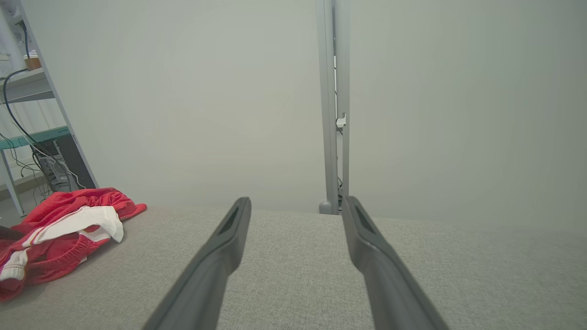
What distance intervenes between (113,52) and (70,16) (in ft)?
0.599

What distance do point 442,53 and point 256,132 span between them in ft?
1.607

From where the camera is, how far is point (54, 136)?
1.054 meters

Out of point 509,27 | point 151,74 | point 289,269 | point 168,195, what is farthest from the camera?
point 168,195

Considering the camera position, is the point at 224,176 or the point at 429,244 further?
the point at 224,176

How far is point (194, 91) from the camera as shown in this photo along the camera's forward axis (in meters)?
0.655

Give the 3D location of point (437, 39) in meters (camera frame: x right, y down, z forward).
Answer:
(0.311, -0.267, 0.479)

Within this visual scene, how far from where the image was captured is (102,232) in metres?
0.339

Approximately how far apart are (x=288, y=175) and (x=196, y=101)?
0.351 meters

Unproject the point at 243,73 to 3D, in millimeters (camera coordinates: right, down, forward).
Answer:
(-134, -241, 603)

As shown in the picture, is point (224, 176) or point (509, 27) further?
point (224, 176)

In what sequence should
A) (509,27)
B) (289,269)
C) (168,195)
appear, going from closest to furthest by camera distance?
(289,269)
(509,27)
(168,195)

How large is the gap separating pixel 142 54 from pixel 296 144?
1.707ft

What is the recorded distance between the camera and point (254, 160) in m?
0.695

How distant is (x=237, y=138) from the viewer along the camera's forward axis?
0.680 meters

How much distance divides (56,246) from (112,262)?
7.7 centimetres

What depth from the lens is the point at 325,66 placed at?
0.554 metres

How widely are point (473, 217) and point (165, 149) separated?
94.9cm

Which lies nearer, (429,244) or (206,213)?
(429,244)

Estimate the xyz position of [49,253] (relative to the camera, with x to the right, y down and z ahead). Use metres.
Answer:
(-0.332, 0.123, 0.289)

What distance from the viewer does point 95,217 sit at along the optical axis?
36.6 cm

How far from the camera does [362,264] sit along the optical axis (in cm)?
8.1

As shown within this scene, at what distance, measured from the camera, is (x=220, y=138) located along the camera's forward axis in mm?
693
